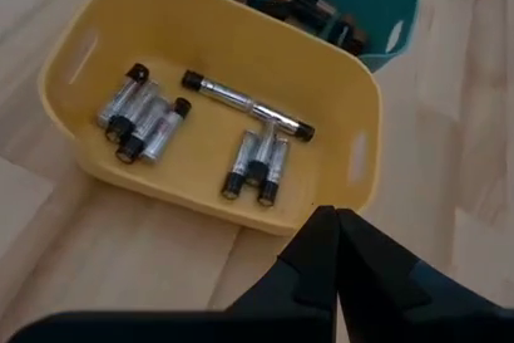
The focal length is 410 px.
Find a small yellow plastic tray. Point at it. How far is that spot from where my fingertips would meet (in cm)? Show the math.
Where the fingertips would meet: pixel (333, 225), depth ≈ 11.0 cm
Small yellow plastic tray: pixel (156, 21), depth ≈ 22.7 cm
Ahead = object depth - fingertip depth = 22.7 - 11.0 = 11.7 cm
Right of the fingertips ≈ -8.9 cm
Down from the fingertips ≈ -9.3 cm
Straight-line distance = √(ahead² + right² + down²) = √(11.7² + (-8.9)² + (-9.3)²) = 17.4 cm
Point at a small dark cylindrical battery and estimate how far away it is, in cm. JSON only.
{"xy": [236, 176], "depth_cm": 23.1}
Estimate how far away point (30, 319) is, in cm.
17.3
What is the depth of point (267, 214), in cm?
23.5
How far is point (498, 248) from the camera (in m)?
0.293
